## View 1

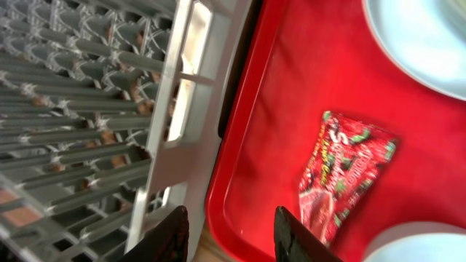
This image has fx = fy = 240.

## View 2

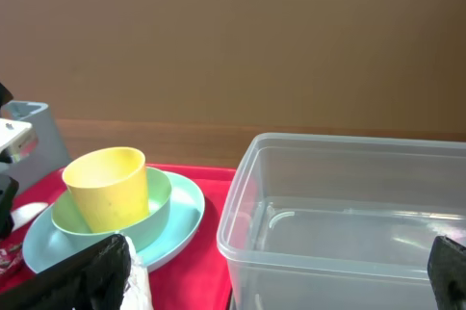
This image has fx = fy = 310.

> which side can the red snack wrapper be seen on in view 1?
Right.
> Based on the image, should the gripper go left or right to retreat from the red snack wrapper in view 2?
Right.
